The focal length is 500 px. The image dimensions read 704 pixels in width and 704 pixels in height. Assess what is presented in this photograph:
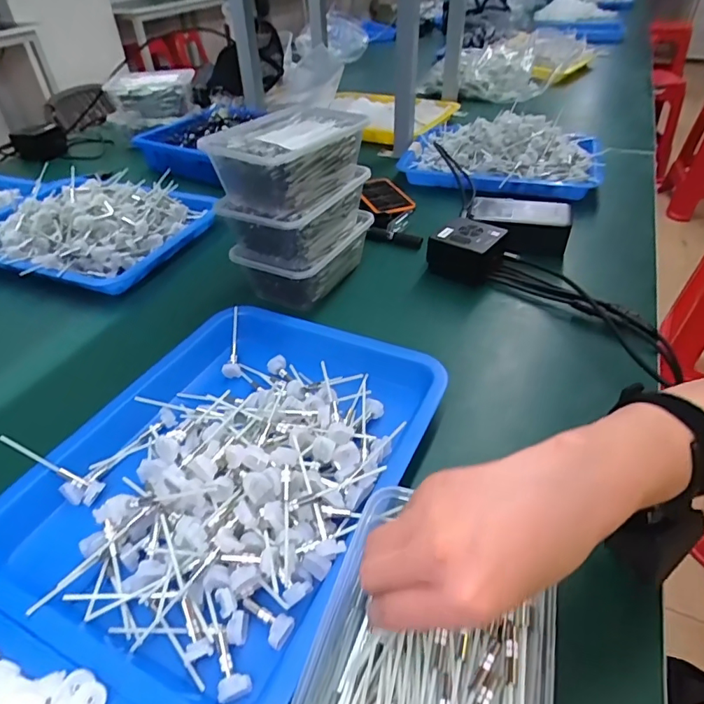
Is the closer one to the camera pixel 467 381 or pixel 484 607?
pixel 484 607

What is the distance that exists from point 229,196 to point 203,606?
1.287 ft

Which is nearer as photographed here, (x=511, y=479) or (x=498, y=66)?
(x=511, y=479)

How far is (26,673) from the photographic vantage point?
275mm

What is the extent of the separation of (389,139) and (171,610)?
1003 mm

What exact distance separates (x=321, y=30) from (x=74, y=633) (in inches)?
46.66

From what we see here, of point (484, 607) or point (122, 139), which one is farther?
point (122, 139)

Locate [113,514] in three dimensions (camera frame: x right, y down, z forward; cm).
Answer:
(-16.4, 11.2, 34.3)

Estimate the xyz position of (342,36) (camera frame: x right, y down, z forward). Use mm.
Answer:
(-30, -1004, 1579)

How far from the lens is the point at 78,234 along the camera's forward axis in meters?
0.65

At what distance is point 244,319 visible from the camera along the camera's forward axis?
53.5 cm

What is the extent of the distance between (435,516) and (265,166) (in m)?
0.36

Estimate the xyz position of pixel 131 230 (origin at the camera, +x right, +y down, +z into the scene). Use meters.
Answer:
(-0.290, -0.159, 0.652)

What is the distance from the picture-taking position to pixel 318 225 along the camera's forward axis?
1.775ft

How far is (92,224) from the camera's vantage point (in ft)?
2.14

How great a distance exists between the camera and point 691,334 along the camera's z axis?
4.677ft

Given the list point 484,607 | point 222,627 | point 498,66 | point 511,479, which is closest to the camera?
point 484,607

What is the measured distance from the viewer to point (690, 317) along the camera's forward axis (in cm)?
140.4

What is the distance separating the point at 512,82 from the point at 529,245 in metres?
1.65

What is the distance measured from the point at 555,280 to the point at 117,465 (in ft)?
1.70

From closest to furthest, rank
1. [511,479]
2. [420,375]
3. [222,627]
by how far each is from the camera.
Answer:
[511,479] < [222,627] < [420,375]

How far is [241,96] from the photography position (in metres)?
1.07

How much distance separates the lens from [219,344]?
1.687 ft
